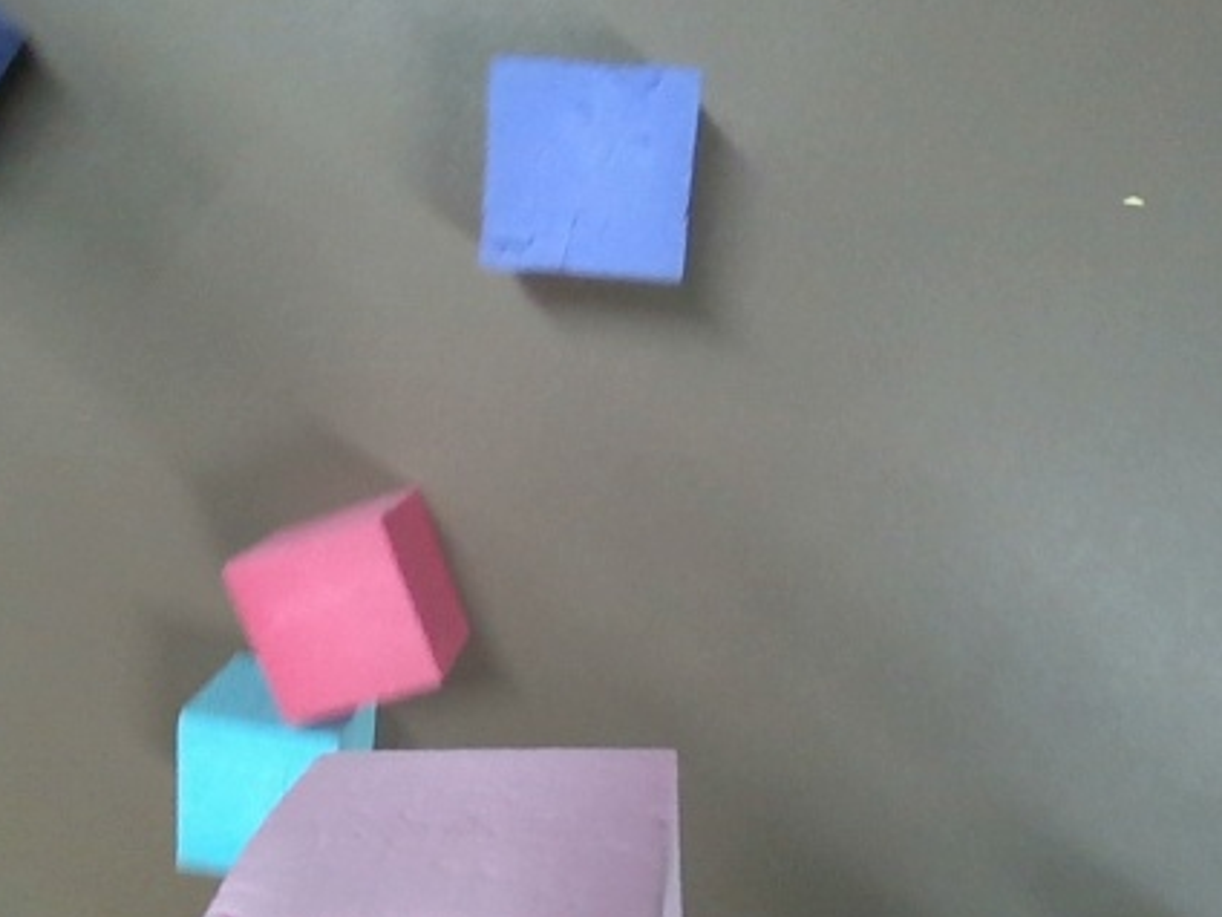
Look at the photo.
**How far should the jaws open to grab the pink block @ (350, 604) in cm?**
7.6 cm

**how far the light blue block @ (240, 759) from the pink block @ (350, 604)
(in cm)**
7.3 cm

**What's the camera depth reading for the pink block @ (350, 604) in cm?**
37.6 cm

